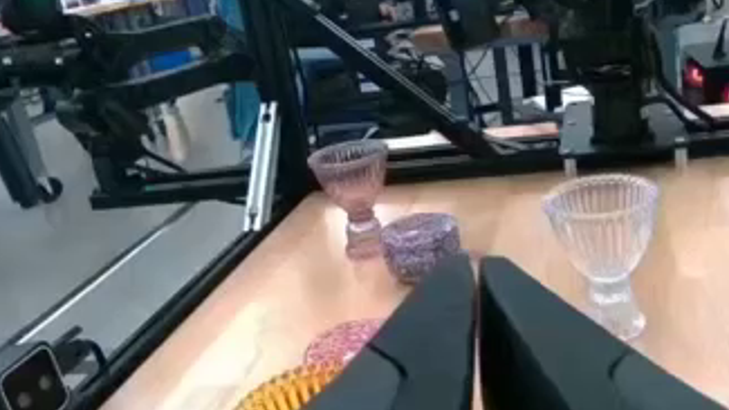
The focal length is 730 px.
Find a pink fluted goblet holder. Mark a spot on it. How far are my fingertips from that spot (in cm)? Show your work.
Where the fingertips would meet: at (481, 288), depth ≈ 10.9 cm
Pink fluted goblet holder: at (348, 164), depth ≈ 60.5 cm
Ahead = object depth − fingertip depth = 60.5 − 10.9 = 49.6 cm
Right of the fingertips ≈ -6.2 cm
Down from the fingertips ≈ -1.8 cm
Total distance = √(ahead² + right² + down²) = √(49.6² + (-6.2)² + (-1.8)²) = 50.0 cm
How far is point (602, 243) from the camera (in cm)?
42.0
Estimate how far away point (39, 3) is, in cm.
83.3
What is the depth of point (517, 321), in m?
0.08
